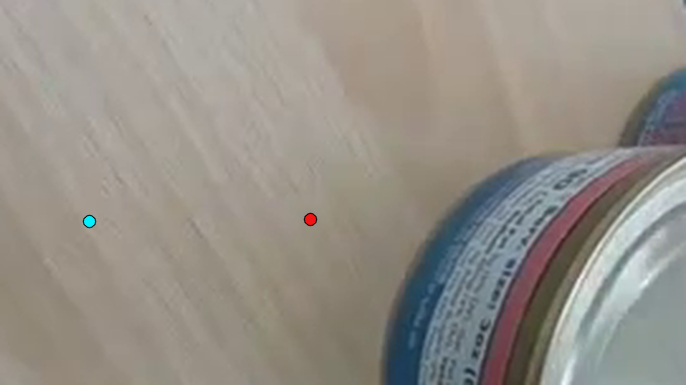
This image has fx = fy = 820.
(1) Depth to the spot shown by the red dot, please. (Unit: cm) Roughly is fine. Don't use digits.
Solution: Eighteen centimetres.
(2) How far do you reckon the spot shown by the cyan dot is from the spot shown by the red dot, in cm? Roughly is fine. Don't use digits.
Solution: Four centimetres.
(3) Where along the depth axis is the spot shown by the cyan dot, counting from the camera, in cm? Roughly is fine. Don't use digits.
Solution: Sixteen centimetres.
